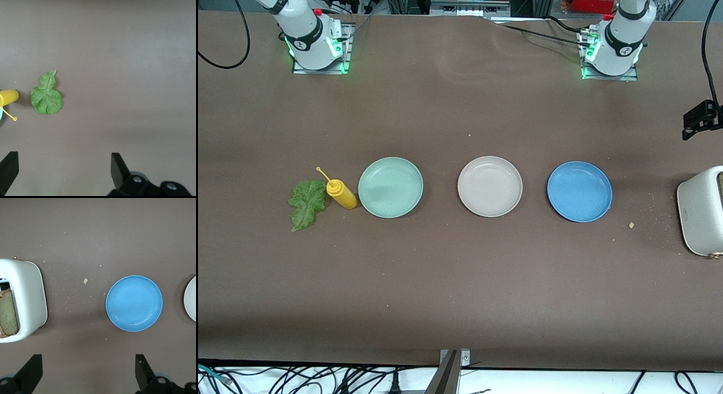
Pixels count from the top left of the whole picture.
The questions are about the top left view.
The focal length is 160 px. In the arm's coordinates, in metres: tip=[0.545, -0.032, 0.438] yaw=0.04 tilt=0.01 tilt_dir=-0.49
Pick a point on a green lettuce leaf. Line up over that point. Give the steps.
Green lettuce leaf: at (47, 96)
Where the gripper would land: (71, 100)
Gap right in the image ≈ -0.088 m
Gap up in the image ≈ 0.017 m
Image right, in the arm's axes = (cos(yaw), sin(yaw)) = (cos(0.04), sin(0.04)) = (0.999, 0.040)
Image up, in the arm's axes = (-sin(yaw), cos(yaw)) = (-0.040, 0.999)
Move = gap right * image right + gap up * image up = -0.088 * (0.999, 0.040) + 0.017 * (-0.040, 0.999) = (-0.089, 0.013) m
Target = tip + move = (0.545, -0.032) + (-0.089, 0.013) = (0.456, -0.019) m
Length of the move = sqrt((-0.089)^2 + 0.013^2) = 0.090 m
Lined up to begin with (within 0.02 m)? 0.090 >= 0.02, so no
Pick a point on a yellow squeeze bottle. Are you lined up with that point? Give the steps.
Yellow squeeze bottle: at (3, 98)
Where the gripper would land: (71, 100)
Gap right in the image ≈ -0.196 m
Gap up in the image ≈ 0.027 m
Image right, in the arm's axes = (cos(yaw), sin(yaw)) = (cos(0.04), sin(0.04)) = (0.999, 0.040)
Image up, in the arm's axes = (-sin(yaw), cos(yaw)) = (-0.040, 0.999)
Move = gap right * image right + gap up * image up = -0.196 * (0.999, 0.040) + 0.027 * (-0.040, 0.999) = (-0.197, 0.019) m
Target = tip + move = (0.545, -0.032) + (-0.197, 0.019) = (0.348, -0.013) m
Length of the move = sqrt((-0.197)^2 + 0.019^2) = 0.198 m
Lined up (within 0.02 m)? 0.198 >= 0.02, so no
